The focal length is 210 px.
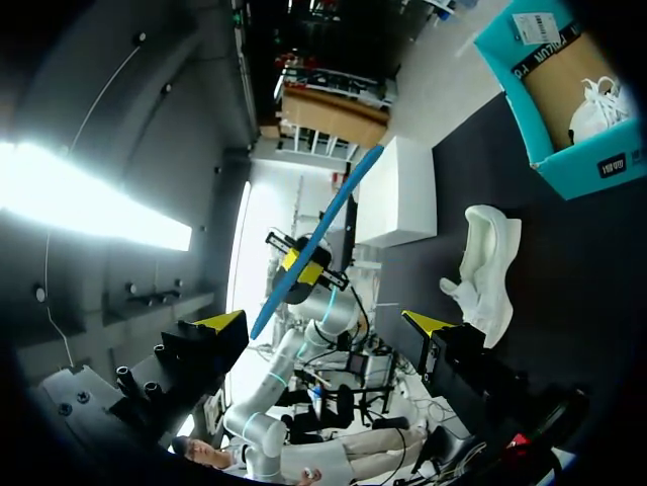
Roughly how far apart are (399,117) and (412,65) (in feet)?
2.94

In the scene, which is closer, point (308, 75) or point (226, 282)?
point (308, 75)

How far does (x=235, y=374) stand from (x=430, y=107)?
6.46 metres

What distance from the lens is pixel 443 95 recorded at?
154.8cm

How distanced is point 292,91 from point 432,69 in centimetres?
214.7

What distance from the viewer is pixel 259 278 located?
4.91 meters

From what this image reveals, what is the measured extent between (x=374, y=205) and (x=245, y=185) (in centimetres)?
486.9

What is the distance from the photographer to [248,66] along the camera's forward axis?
2756 millimetres

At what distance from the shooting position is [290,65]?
2546 mm

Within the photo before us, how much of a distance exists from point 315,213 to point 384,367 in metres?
4.01

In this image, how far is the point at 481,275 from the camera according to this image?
27.8cm

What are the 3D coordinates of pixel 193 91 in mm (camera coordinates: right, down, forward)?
(-2342, -2615, 2588)

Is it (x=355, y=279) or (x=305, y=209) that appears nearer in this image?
(x=355, y=279)

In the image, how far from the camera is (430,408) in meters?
1.15

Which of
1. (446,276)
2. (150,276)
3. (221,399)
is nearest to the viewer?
(446,276)

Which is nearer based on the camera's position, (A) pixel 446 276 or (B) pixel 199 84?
(A) pixel 446 276

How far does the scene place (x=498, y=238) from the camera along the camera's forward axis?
27.5 centimetres

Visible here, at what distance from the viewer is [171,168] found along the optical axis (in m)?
2.79

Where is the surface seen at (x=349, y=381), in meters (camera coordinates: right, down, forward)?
(0.294, 1.749, 2.210)

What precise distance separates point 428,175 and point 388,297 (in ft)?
1.62

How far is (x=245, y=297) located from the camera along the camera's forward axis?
481.7 cm

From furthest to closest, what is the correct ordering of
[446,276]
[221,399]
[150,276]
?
[221,399] → [150,276] → [446,276]

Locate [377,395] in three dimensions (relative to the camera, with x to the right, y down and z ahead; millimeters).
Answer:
(619, 1853, 1992)
